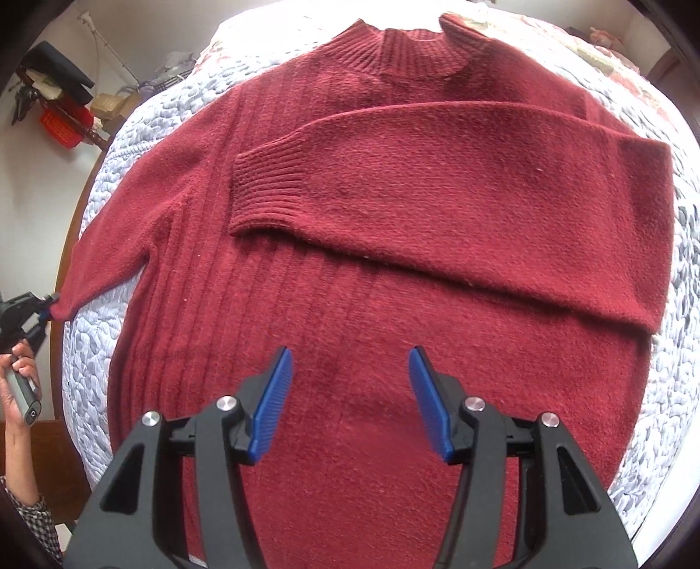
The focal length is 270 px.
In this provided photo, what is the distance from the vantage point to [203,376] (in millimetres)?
176

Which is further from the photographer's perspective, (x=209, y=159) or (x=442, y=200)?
(x=209, y=159)

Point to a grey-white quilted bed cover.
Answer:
(101, 333)

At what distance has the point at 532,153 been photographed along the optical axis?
15.0 centimetres

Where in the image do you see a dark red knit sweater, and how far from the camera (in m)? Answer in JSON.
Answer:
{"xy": [394, 272], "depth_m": 0.172}

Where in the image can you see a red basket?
(61, 127)

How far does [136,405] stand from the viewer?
0.174 metres

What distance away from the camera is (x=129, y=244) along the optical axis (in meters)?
0.213

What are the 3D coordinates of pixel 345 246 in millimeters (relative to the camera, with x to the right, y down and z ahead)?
(-4, -27, 176)

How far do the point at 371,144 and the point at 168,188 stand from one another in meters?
0.214

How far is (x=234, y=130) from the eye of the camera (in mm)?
212

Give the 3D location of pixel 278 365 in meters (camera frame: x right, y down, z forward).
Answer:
(-0.029, 0.031, 0.101)

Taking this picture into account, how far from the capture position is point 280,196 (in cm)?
19.5

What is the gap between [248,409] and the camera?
0.075 m

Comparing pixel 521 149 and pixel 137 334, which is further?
pixel 137 334

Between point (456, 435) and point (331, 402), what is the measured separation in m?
0.107

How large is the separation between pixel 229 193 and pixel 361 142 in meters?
0.120

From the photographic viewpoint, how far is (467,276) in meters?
0.158

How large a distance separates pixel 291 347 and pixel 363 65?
24.3 cm
